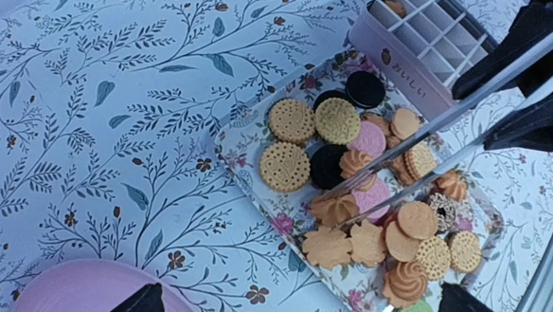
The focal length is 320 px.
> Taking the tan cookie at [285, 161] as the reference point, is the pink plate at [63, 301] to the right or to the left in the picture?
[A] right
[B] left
B
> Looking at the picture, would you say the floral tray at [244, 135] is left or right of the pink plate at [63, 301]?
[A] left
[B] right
B
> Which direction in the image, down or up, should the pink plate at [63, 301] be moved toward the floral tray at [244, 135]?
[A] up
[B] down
A
